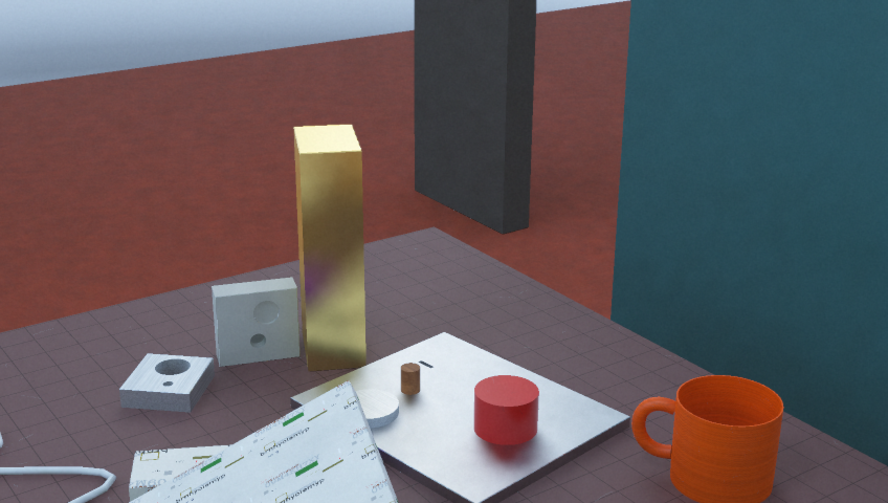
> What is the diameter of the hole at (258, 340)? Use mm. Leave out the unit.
14
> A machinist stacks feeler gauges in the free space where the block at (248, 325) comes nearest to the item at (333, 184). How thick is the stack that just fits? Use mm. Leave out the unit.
5
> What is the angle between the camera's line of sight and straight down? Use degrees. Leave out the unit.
68
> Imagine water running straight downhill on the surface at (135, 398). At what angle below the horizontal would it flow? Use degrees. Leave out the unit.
90
